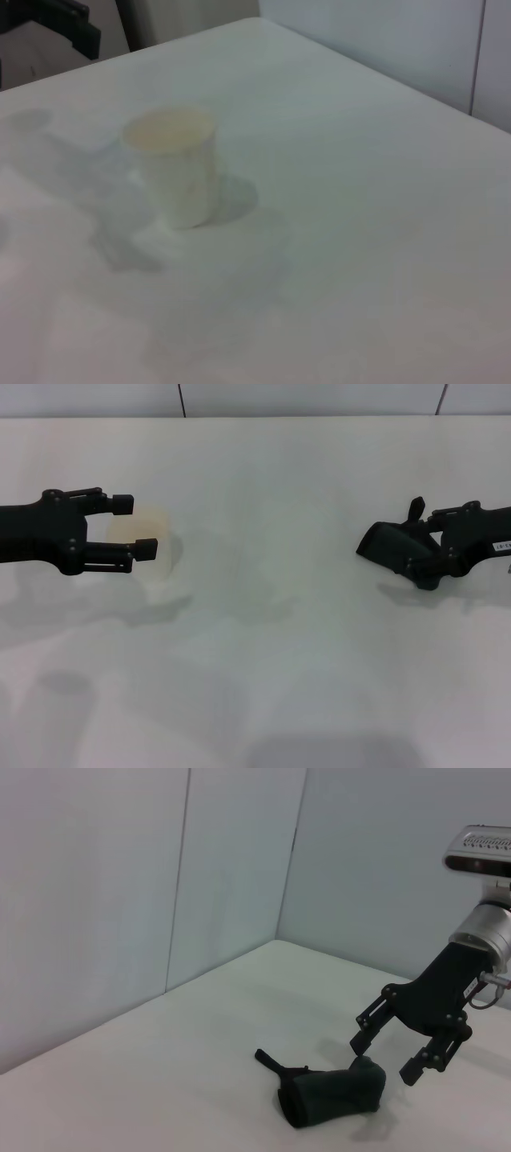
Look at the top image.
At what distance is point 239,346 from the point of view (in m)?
0.34

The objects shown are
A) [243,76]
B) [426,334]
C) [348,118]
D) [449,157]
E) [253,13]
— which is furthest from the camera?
[253,13]

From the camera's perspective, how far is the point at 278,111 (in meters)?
0.59

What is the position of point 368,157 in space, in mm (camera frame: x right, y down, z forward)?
(106, -33, 497)

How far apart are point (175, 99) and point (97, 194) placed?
18.9 cm

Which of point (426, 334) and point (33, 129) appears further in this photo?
point (33, 129)

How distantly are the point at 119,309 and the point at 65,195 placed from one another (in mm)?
167

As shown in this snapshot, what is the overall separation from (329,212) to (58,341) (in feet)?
0.74

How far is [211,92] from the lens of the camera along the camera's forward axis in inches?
25.47

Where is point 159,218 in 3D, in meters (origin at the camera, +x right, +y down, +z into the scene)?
(-0.082, 0.023, 0.457)

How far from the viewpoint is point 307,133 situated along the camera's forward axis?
541 mm

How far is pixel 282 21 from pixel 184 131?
43.0 centimetres

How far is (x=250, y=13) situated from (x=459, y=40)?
0.71m

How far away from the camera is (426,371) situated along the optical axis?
1.024ft

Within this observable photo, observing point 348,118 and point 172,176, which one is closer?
point 172,176

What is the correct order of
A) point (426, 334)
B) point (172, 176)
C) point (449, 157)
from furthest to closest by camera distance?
point (449, 157)
point (172, 176)
point (426, 334)

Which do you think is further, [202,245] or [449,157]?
[449,157]

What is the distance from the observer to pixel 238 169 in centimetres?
50.3

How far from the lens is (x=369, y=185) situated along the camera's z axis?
0.46 meters

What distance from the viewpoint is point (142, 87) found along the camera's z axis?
0.68 meters

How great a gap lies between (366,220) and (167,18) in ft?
4.71

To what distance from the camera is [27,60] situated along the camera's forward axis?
1.96m

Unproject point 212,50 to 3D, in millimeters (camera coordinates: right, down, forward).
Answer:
(-62, -202, 757)
